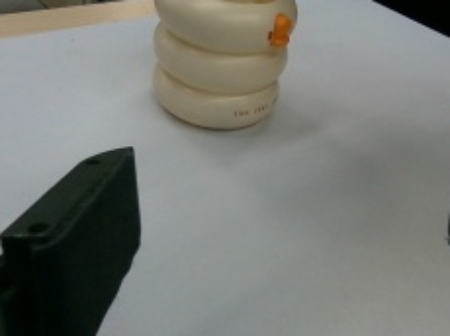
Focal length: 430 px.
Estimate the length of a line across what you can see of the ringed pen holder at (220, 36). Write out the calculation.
Actual size ~ 9.5 cm
Edge pixels: (153, 44), (286, 49)
Size in the image = sqrt((286 - 153)**2 + (49 - 44)**2) = 133 px
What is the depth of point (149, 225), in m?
0.245
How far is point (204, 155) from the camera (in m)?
0.303
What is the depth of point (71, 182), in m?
0.078
